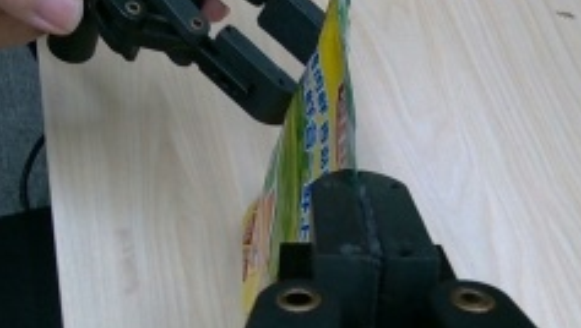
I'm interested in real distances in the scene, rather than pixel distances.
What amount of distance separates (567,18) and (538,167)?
135mm

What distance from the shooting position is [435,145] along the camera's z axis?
34.5cm

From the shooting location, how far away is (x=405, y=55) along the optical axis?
37.5 centimetres

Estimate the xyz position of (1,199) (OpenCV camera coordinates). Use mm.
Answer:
(-511, 64, 954)

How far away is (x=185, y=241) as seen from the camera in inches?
12.15

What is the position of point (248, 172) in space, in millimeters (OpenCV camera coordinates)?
(-25, 6, 330)

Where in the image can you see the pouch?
(317,133)

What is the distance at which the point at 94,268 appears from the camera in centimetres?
29.9

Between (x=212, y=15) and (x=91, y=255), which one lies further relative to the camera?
(x=91, y=255)

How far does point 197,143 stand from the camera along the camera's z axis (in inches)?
13.20

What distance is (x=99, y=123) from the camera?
33.7cm

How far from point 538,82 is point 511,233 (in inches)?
4.68

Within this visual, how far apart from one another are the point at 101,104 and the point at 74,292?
120 millimetres

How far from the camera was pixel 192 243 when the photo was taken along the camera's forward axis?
30.8cm

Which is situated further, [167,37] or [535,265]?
[535,265]

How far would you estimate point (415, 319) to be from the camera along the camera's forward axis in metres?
0.08

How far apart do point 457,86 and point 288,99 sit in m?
0.20

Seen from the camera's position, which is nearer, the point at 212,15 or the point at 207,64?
the point at 207,64
